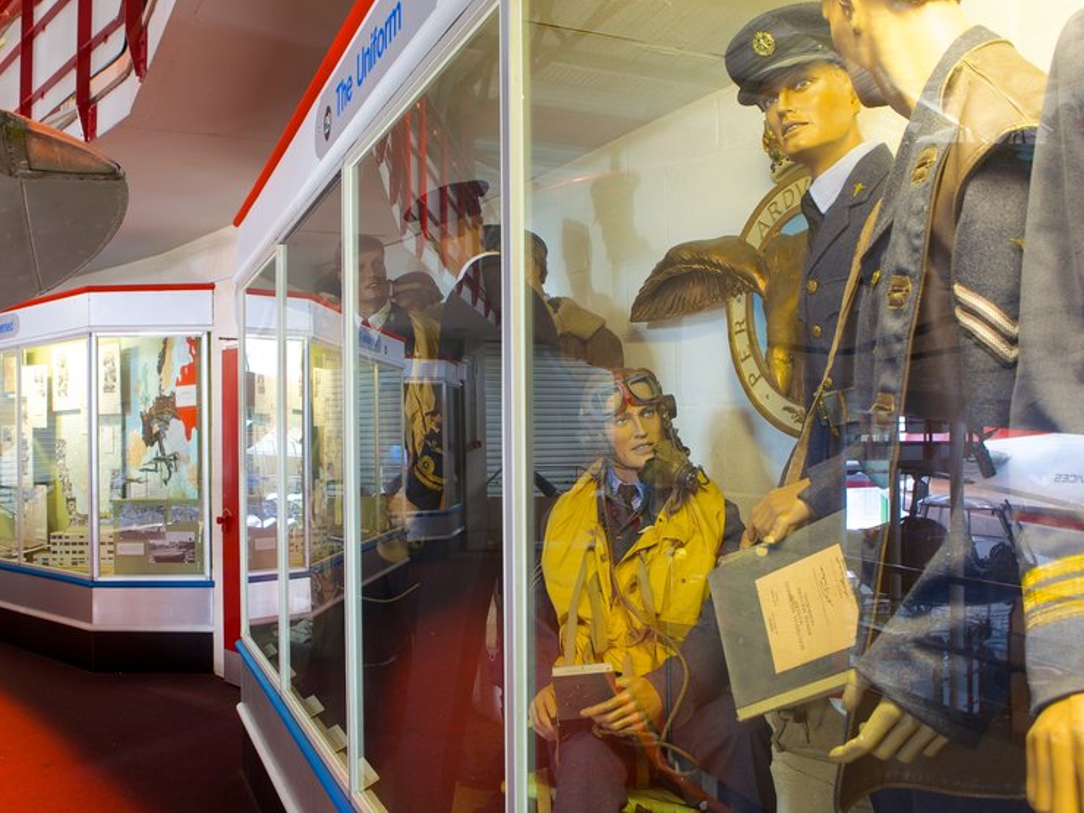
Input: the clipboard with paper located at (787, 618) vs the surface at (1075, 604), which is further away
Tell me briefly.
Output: That's the clipboard with paper located at (787, 618).
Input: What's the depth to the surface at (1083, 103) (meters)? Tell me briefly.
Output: Somewhere near 1.87 m.
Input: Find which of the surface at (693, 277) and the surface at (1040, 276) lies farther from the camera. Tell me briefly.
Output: It's the surface at (693, 277).
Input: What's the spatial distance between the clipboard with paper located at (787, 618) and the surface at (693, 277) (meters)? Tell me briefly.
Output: That's roughly 0.84 m.
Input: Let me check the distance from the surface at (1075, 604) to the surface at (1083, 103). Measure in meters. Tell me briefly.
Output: Best guess: 0.76 m.
